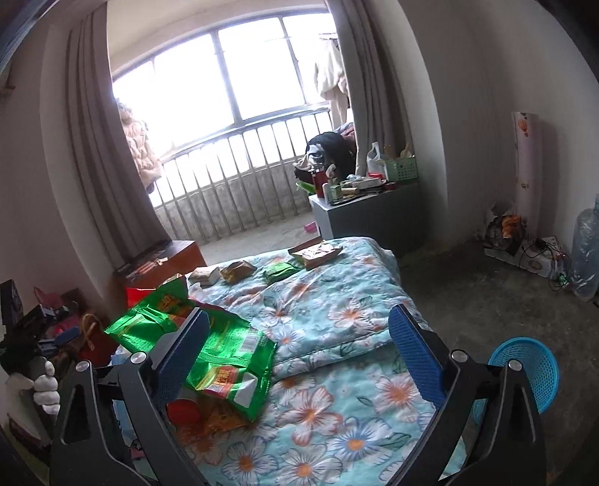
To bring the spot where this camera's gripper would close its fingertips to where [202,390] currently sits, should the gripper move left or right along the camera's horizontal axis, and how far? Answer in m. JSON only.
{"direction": "left", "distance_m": 0.105}

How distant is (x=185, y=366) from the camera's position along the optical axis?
84 mm

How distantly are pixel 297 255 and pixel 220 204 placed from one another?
6.720 feet

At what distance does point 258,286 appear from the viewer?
1.510 ft

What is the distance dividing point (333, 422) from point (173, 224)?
2627mm

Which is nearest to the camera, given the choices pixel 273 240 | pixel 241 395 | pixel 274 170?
pixel 241 395

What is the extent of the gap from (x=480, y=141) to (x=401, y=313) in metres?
1.486

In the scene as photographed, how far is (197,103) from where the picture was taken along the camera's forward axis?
200.4 centimetres

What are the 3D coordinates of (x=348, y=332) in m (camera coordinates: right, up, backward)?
(0.069, -0.113, -0.284)

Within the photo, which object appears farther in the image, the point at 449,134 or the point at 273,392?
the point at 449,134

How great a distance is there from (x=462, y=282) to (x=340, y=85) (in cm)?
175.0

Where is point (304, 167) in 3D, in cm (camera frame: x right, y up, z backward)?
(6.9, 62.8, -175.7)

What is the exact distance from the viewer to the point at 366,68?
3.393 ft

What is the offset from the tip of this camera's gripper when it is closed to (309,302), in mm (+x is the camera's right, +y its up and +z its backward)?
(20, -54, -240)

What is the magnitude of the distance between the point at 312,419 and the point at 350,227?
0.999 meters

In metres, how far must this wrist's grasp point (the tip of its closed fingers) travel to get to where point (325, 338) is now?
0.180

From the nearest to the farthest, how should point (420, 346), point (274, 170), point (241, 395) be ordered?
point (420, 346) → point (241, 395) → point (274, 170)

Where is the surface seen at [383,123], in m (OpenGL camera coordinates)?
(0.538, 0.756, -1.207)

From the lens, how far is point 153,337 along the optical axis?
0.237m

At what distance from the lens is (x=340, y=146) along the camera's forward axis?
4.968ft

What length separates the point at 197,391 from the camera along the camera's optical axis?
0.204 metres

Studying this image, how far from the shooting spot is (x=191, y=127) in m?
2.098

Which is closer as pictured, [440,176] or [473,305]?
[473,305]

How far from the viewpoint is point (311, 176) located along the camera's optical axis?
5.785ft

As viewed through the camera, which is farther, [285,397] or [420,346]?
[285,397]

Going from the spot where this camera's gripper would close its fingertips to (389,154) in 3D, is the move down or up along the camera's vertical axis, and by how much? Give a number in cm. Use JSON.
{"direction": "up", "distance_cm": 54.9}

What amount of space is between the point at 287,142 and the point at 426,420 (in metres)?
2.368
